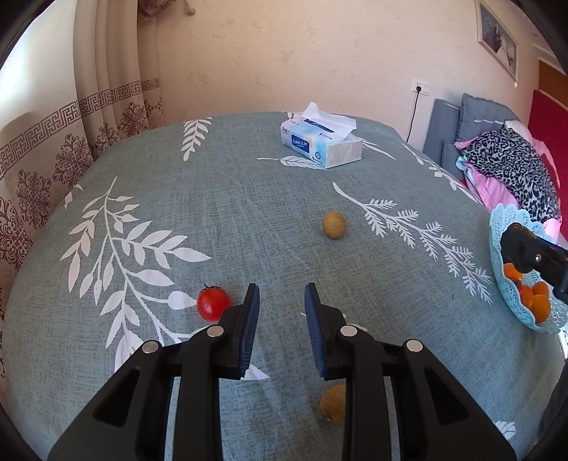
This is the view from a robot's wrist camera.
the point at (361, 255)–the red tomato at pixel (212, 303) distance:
15 cm.
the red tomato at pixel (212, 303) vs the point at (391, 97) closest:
The red tomato at pixel (212, 303).
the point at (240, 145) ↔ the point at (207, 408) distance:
40 cm.
